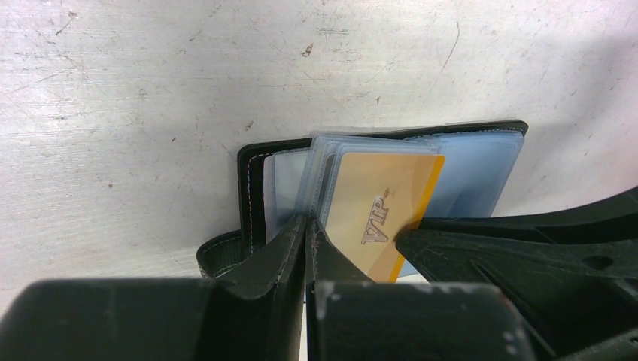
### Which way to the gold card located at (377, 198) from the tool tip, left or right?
right

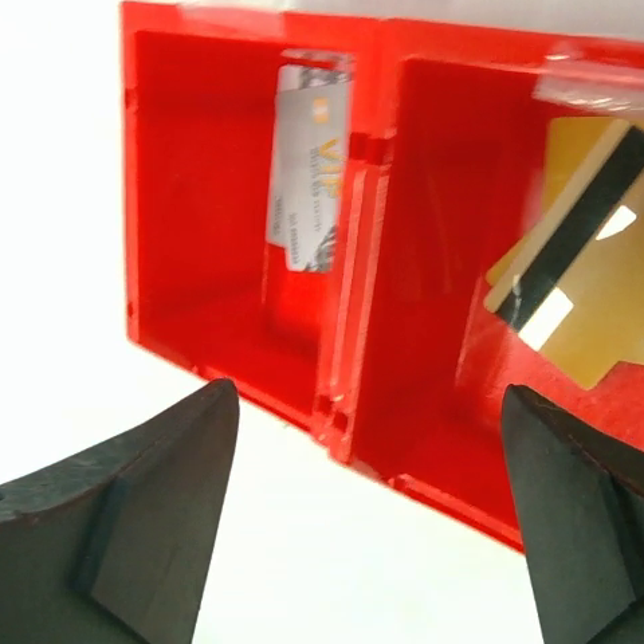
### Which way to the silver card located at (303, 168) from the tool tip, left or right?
left

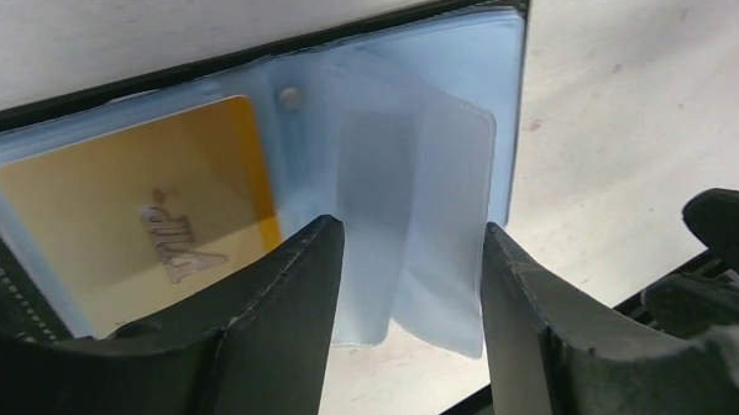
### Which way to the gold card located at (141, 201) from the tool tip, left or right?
left

